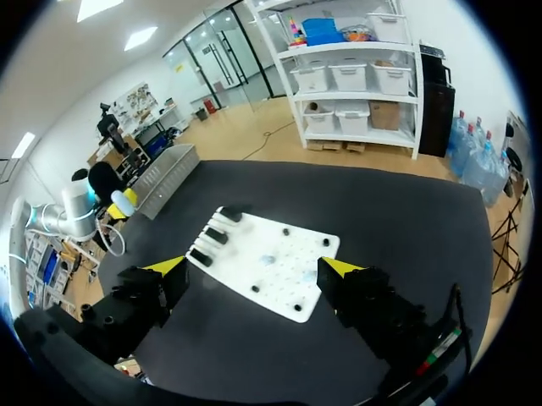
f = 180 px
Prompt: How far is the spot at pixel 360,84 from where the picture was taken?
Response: The camera is 100.5 cm from the spot at pixel 360,84.

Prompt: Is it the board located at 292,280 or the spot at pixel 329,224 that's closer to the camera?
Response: Pretty sure it's the board located at 292,280.

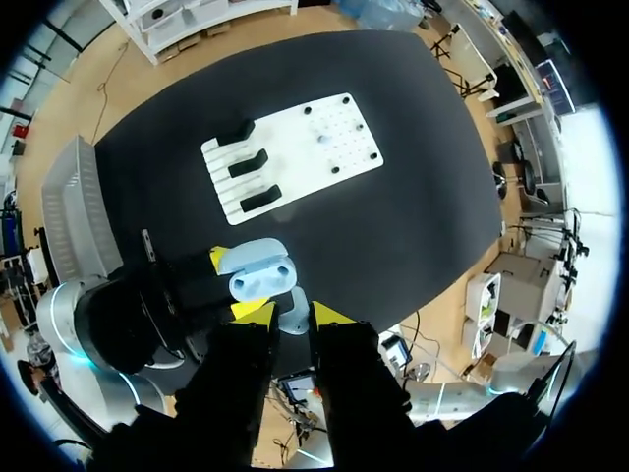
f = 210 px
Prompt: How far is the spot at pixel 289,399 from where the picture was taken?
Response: The camera is 77.6 cm from the spot at pixel 289,399.

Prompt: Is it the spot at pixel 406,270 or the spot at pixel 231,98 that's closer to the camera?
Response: Pretty sure it's the spot at pixel 231,98.

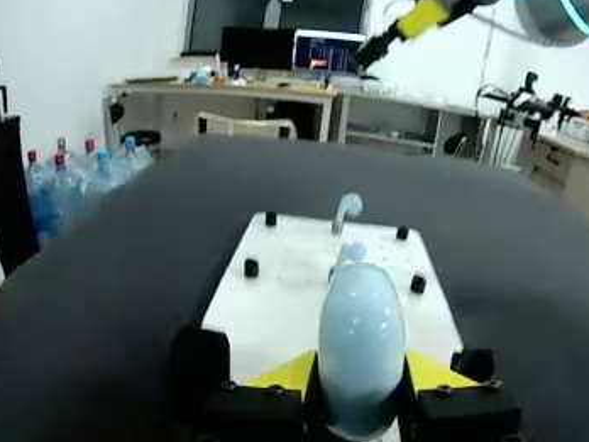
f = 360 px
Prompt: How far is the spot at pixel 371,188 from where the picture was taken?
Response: The camera is 45.6 cm from the spot at pixel 371,188.

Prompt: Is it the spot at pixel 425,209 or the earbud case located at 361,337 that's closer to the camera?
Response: Pretty sure it's the earbud case located at 361,337.

